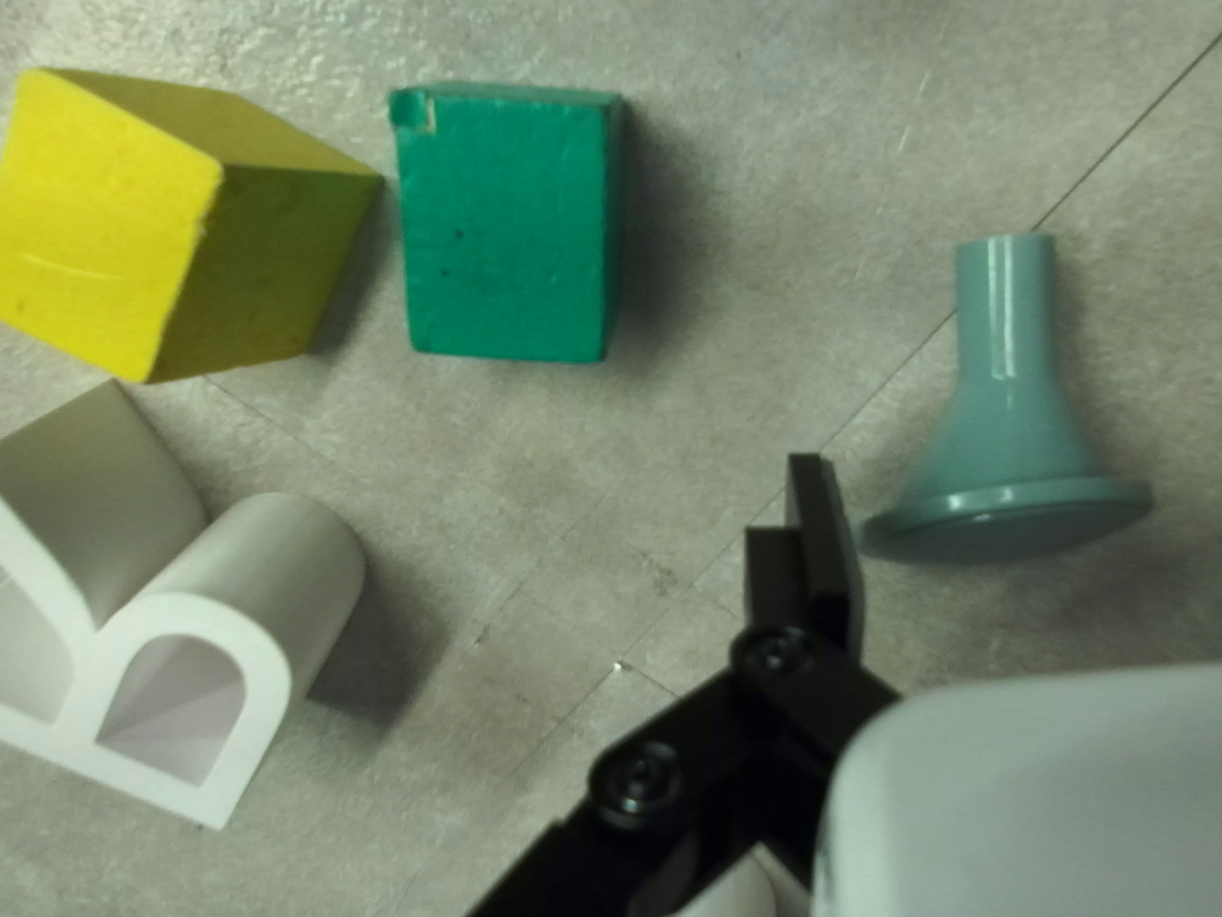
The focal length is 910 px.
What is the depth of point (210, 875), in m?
0.238
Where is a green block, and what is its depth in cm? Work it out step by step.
Position in the image: (511, 230)
Edges: (495, 358), (506, 85)
Apparent span = √((506 - 495)² + (358 - 85)²) = 273 px
Actual span ≈ 4.2 cm
Distance from the camera = focal length · actual span / apparent span = 910 · 4.2 / 273 = 14.0 cm
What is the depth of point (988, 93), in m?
0.163
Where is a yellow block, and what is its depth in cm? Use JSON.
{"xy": [172, 221], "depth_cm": 13.5}
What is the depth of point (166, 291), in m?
0.139
